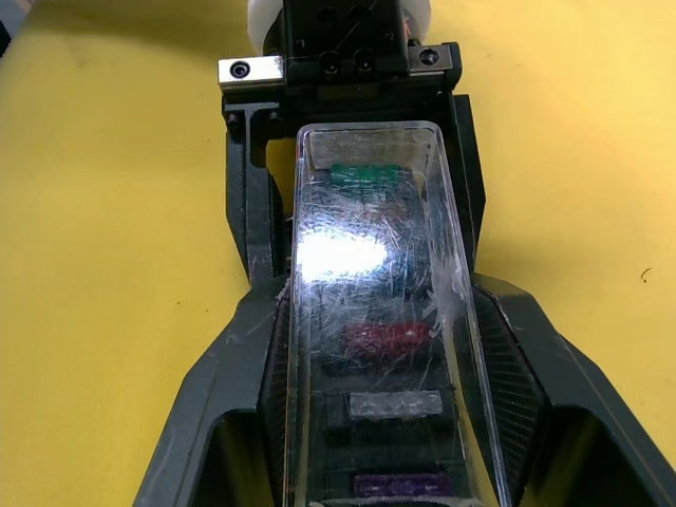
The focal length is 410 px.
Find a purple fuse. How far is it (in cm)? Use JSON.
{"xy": [409, 485], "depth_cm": 6.7}
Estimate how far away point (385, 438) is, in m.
0.072
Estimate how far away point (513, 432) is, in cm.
6.6
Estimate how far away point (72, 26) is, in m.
0.191
